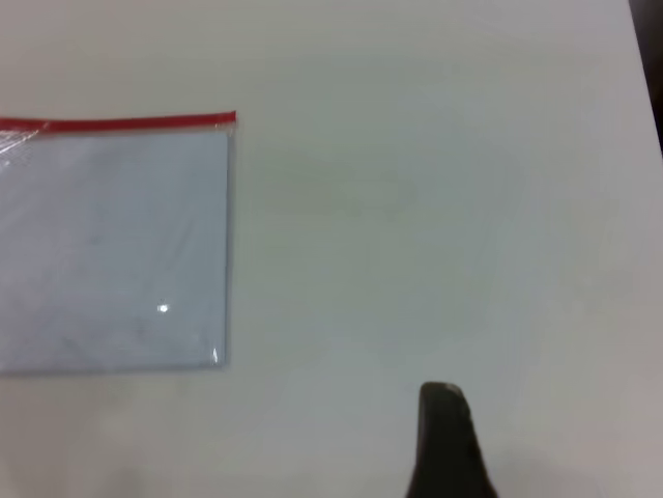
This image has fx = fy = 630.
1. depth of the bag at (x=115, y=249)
Approx. 56.3 cm.
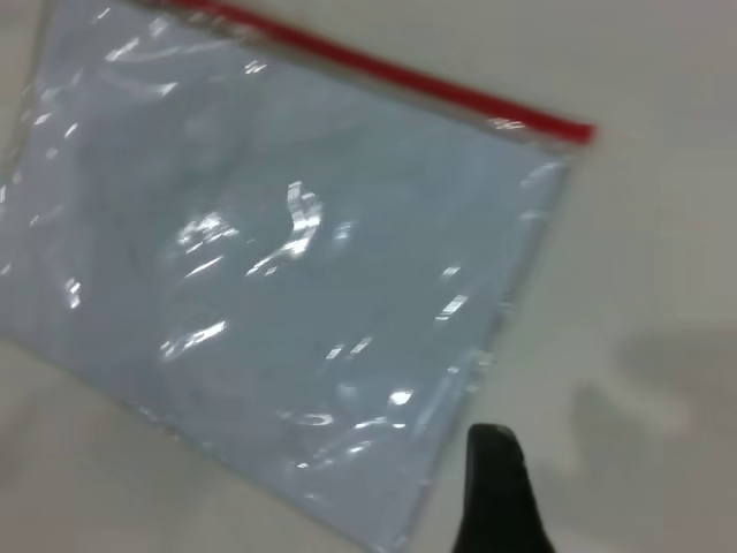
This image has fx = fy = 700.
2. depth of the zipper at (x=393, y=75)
Approx. 37.2 cm.
